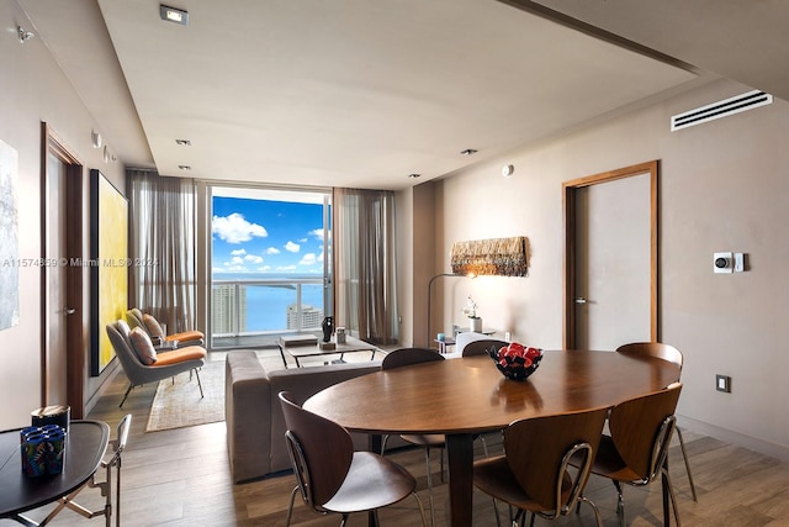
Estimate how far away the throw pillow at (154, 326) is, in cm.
495.7
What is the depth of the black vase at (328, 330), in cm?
478.9
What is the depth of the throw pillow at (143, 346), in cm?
386.2
